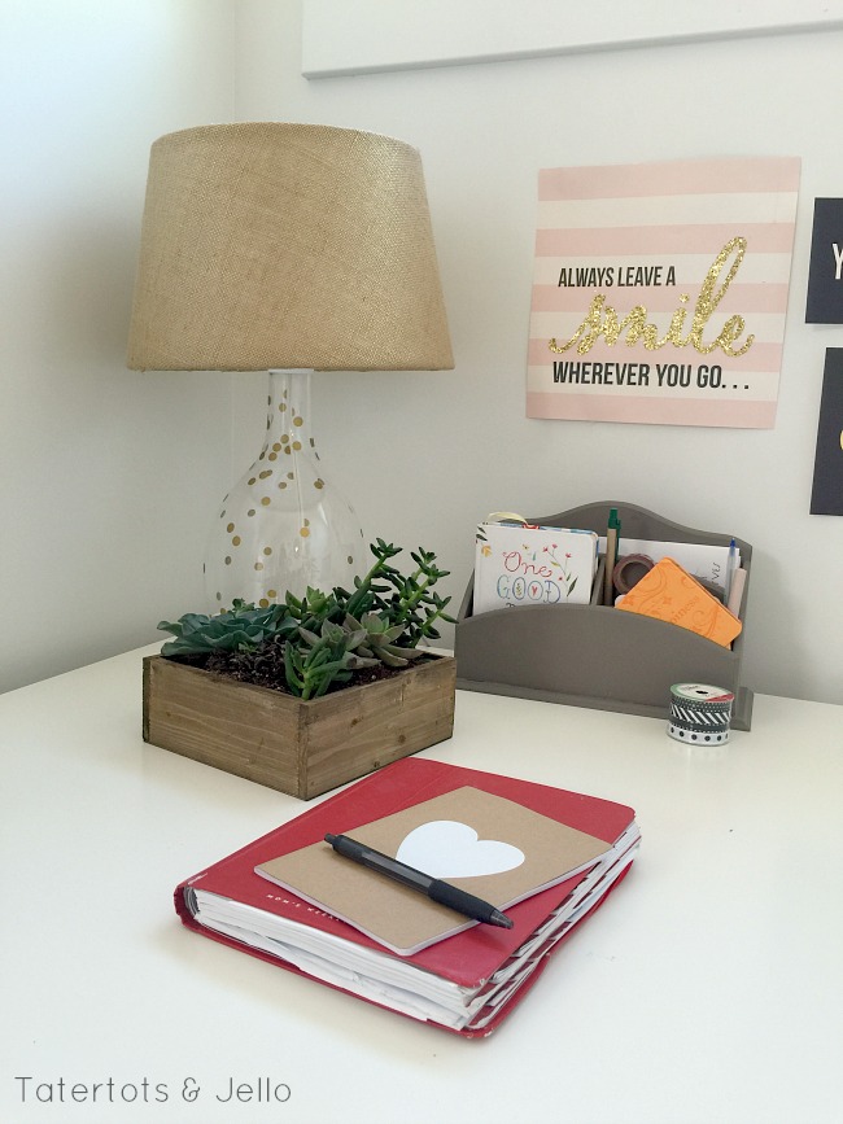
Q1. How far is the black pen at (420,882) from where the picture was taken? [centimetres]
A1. 104.5 cm, roughly.

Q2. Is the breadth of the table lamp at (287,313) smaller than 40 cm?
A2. yes

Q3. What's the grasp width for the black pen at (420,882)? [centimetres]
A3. Maybe 1.1 cm.

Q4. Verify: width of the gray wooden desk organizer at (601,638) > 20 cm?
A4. yes

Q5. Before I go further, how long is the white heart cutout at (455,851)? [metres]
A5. Looks like 0.085 m.

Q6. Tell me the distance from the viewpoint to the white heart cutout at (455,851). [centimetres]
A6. Approximately 109.9 cm.

